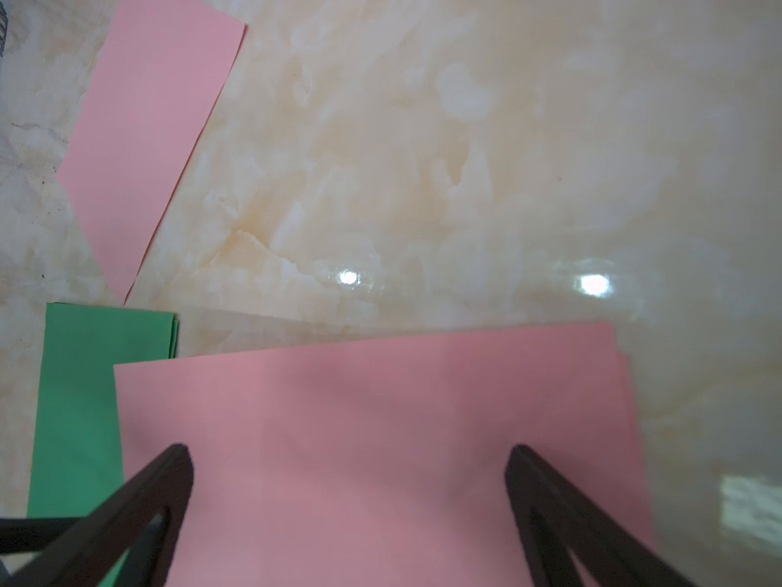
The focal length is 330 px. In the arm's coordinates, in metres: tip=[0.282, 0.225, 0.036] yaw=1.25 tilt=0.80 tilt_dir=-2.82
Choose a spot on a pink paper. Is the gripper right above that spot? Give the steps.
Pink paper: at (172, 41)
Going straight down, the gripper lands at: (388, 445)
Offset right in the image ≈ -0.158 m
Offset up in the image ≈ 0.222 m
Image right, in the arm's axes = (cos(yaw), sin(yaw)) = (cos(1.25), sin(1.25)) = (0.315, 0.949)
Image up, in the arm's axes = (-sin(yaw), cos(yaw)) = (-0.949, 0.315)
Move = offset right · image right + offset up · image up = -0.158 · (0.315, 0.949) + 0.222 · (-0.949, 0.315) = (-0.260, -0.080) m
New position = tip + move = (0.282, 0.225) + (-0.260, -0.080) = (0.022, 0.145) m
Distance to move = √((-0.260)² + (-0.080)²) = 0.272 m
Lined up (within 0.02 m)? 0.272 ≥ 0.02, so no
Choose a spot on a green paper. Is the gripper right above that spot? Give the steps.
Green paper: at (94, 339)
Going straight down, the gripper lands at: (388, 445)
Offset right in the image ≈ -0.234 m
Offset up in the image ≈ 0.032 m
Image right, in the arm's axes = (cos(yaw), sin(yaw)) = (cos(1.25), sin(1.25)) = (0.315, 0.949)
Image up, in the arm's axes = (-sin(yaw), cos(yaw)) = (-0.949, 0.315)
Move = offset right · image right + offset up · image up = -0.234 · (0.315, 0.949) + 0.032 · (-0.949, 0.315) = (-0.104, -0.212) m
New position = tip + move = (0.282, 0.225) + (-0.104, -0.212) = (0.178, 0.013) m
Distance to move = √((-0.104)² + (-0.212)²) = 0.236 m
Lined up (within 0.02 m)? 0.236 ≥ 0.02, so no
